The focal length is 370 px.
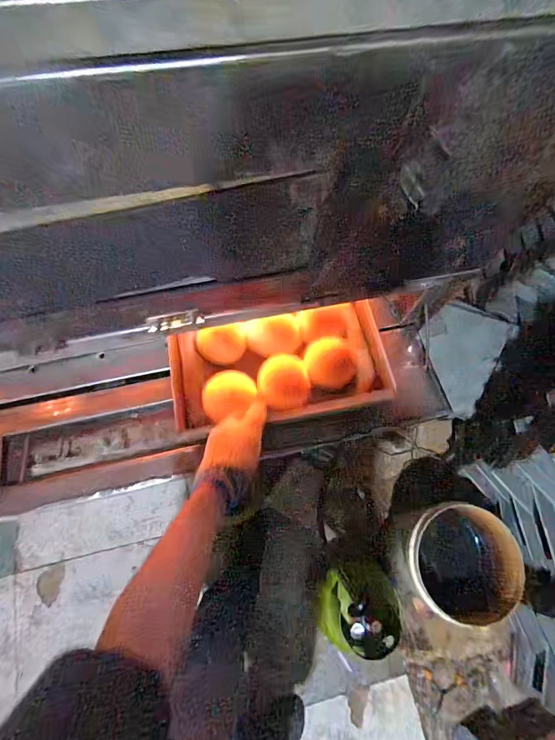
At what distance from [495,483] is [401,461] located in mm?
400

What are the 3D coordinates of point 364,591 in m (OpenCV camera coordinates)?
(0.302, 0.769, 1.271)

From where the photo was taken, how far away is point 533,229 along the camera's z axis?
4.024ft

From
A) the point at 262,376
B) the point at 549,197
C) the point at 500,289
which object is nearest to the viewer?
the point at 262,376

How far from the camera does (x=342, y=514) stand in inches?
53.41

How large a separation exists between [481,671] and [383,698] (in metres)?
0.35

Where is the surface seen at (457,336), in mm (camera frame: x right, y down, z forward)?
(695, -131, 1417)

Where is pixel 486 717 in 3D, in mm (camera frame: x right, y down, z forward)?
(671, 1112, 1174)

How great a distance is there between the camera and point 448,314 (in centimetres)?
141.8

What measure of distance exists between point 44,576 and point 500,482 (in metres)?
1.46

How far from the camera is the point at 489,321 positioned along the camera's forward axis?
1350 mm

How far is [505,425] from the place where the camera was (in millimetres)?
1053

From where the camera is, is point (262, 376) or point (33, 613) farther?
point (33, 613)

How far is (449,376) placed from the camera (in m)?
1.44

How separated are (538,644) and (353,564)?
56.9 cm

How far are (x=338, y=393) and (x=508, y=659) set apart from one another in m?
1.21

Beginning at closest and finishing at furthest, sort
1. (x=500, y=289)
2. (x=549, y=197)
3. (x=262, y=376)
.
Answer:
(x=262, y=376), (x=549, y=197), (x=500, y=289)

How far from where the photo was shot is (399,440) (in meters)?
1.46

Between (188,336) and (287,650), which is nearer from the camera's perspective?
(188,336)

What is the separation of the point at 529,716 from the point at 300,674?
72.0 centimetres

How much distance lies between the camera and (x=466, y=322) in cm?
139.3

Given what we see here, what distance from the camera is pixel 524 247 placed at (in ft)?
4.17

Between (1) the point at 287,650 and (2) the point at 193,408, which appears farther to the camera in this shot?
(1) the point at 287,650
